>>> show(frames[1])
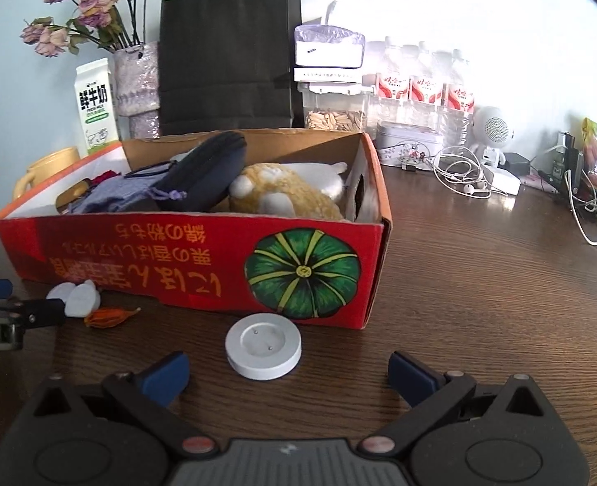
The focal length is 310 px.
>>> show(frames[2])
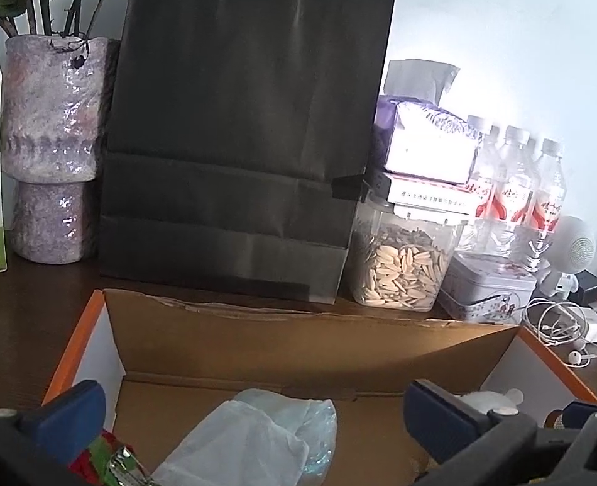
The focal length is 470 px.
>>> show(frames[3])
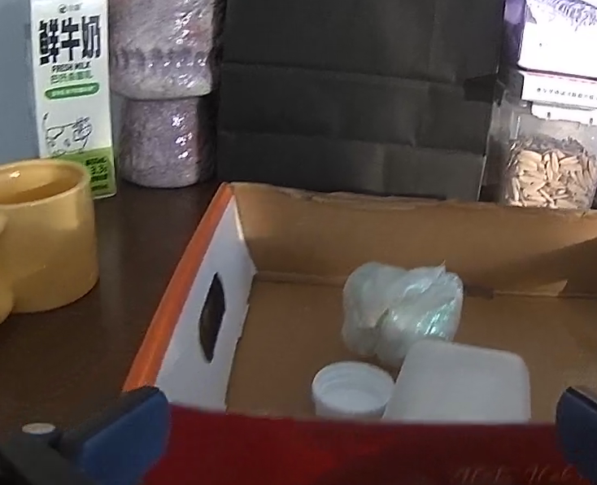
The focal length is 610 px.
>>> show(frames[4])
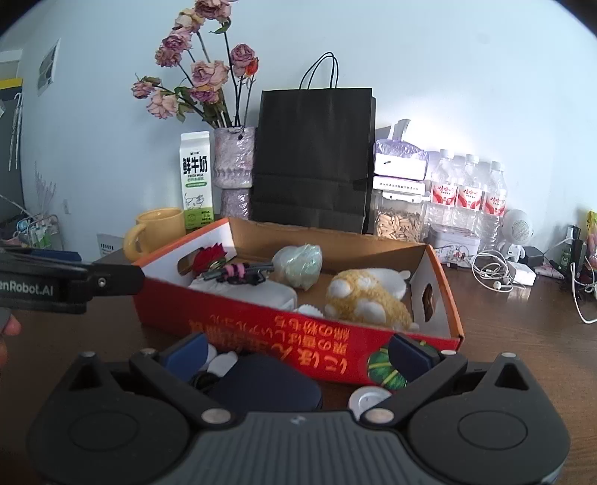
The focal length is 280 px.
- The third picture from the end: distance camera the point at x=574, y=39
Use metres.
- 0.553 meters
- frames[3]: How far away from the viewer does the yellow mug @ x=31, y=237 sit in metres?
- 0.356 meters
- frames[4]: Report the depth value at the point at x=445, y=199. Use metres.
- 0.531 meters
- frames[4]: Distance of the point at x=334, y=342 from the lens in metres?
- 0.210 meters
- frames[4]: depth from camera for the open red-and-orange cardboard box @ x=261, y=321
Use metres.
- 0.223 meters
